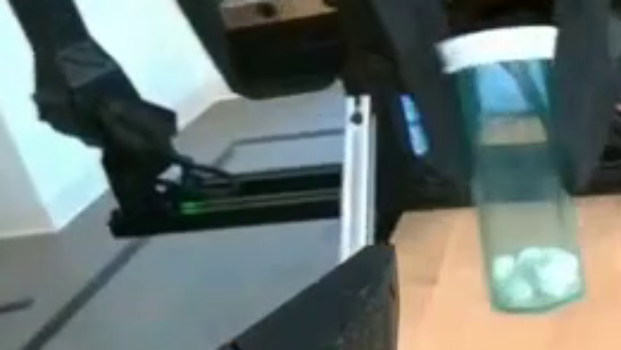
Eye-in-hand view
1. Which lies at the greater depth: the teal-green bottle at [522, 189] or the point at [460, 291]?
The point at [460, 291].
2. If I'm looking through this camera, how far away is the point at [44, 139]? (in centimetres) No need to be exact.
293 centimetres.
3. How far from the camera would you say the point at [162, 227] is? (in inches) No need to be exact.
30 inches.
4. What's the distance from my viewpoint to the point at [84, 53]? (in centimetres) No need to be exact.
75 centimetres.
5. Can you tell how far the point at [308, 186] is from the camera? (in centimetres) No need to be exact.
73 centimetres.
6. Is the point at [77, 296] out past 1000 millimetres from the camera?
Yes.
